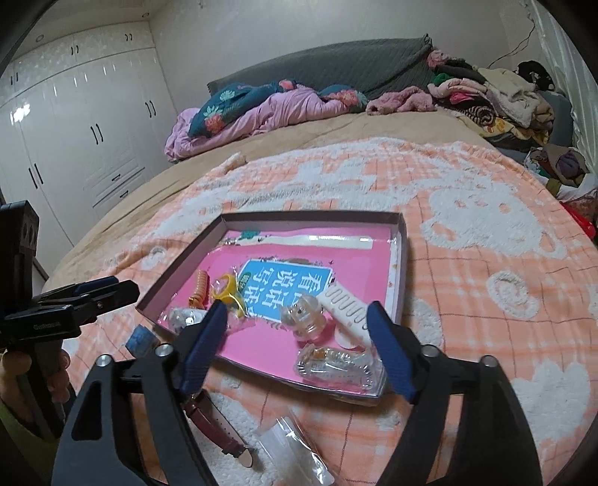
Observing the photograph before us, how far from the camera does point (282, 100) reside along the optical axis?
125.6 centimetres

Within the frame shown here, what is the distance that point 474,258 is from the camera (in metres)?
0.220

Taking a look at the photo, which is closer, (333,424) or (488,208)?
(333,424)

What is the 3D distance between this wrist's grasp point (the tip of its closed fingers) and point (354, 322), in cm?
6.5

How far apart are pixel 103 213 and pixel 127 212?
138.1 cm

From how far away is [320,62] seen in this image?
1.490 meters

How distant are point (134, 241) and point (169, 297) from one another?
0.369 meters

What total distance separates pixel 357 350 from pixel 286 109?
144.9 centimetres

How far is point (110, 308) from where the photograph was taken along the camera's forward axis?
5.02 inches

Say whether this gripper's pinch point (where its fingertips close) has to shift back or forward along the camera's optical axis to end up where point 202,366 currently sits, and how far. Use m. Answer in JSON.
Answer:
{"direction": "back", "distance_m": 0.053}

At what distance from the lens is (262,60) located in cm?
171.7

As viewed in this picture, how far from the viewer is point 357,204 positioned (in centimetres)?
38.2

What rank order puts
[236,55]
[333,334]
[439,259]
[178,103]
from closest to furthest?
[333,334], [439,259], [236,55], [178,103]

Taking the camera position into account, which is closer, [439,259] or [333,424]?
[333,424]

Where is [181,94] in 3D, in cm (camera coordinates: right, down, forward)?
(-145.7, -189.6, 214.1)

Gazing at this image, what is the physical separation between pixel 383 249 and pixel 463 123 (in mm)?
997

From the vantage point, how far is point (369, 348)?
15.3cm

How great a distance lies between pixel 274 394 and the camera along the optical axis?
17.4 cm

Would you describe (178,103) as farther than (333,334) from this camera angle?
Yes

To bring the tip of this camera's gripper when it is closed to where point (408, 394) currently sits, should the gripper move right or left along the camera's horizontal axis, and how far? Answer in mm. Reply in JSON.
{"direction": "right", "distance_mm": 37}

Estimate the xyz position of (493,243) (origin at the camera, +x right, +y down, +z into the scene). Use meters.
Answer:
(0.266, -0.003, 0.226)

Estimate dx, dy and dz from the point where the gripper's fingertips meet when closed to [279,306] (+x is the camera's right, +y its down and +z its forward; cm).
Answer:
(-2.1, 3.1, 12.0)

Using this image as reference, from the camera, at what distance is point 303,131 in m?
1.081

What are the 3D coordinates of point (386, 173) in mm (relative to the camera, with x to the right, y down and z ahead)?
(197, -158, 461)

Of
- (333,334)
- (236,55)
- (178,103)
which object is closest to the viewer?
(333,334)

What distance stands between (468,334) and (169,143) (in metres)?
1.962

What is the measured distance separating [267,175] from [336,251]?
1.259 ft
